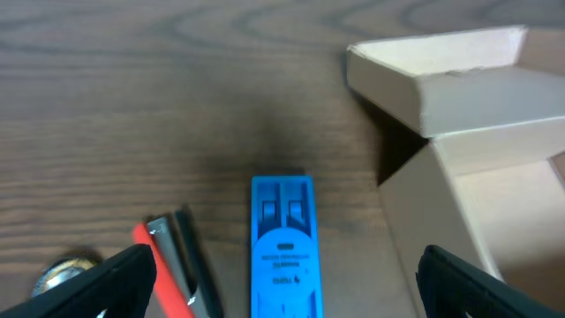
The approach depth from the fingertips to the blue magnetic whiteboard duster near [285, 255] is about 9.2 cm.
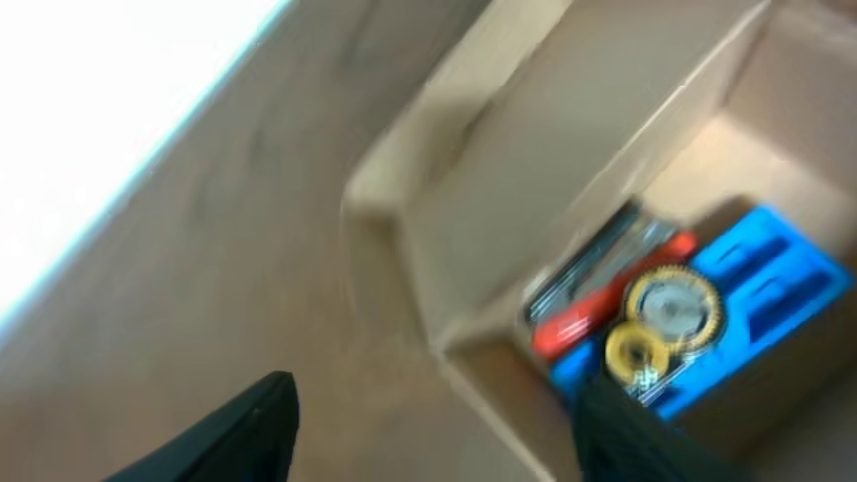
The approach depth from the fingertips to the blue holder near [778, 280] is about 11.1 cm.
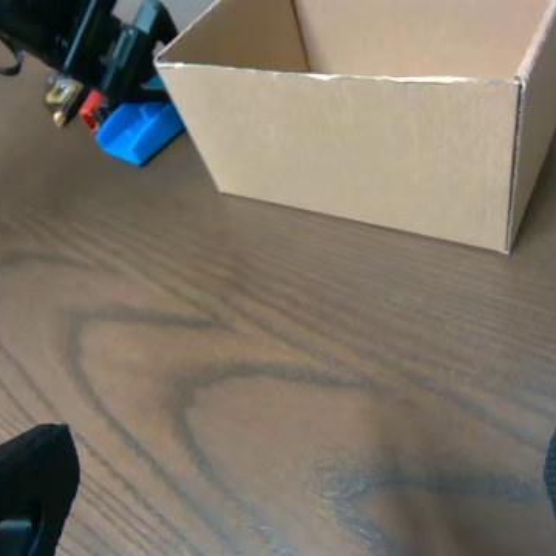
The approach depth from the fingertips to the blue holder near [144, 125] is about 32.2 cm.
